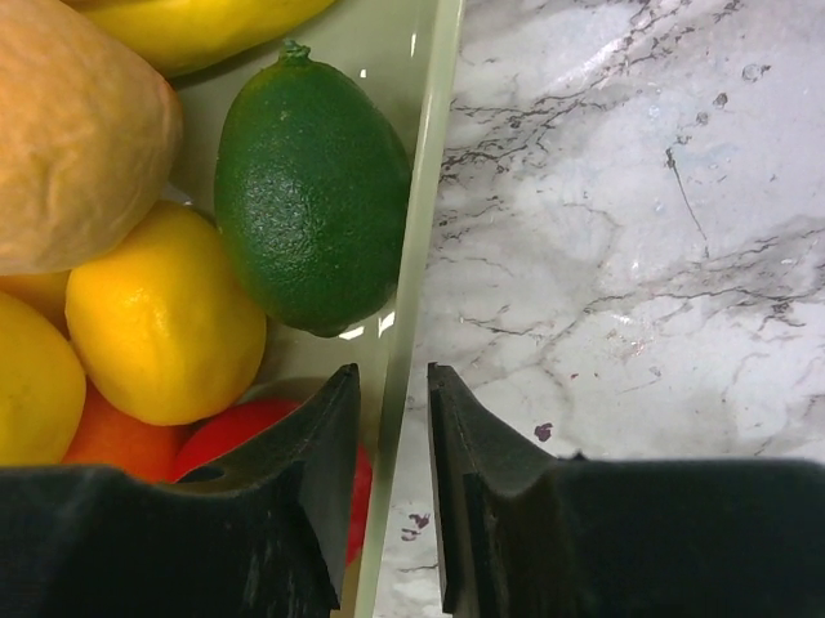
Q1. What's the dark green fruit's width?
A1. Close to 56mm.

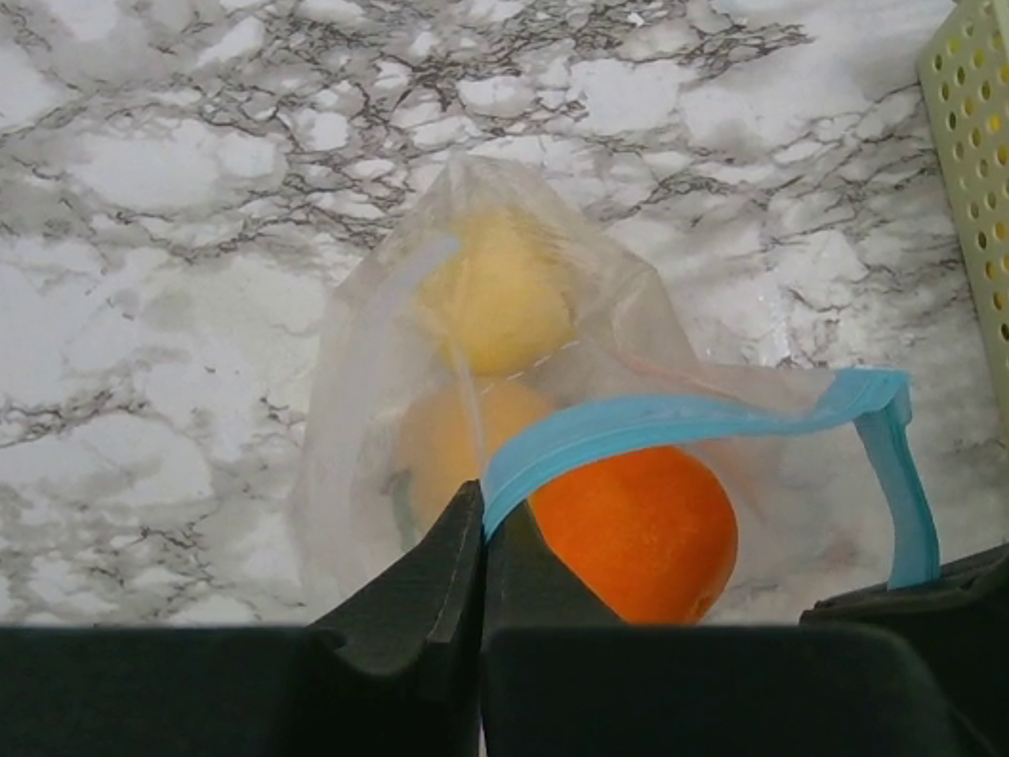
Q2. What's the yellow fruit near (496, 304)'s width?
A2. Close to 75mm.

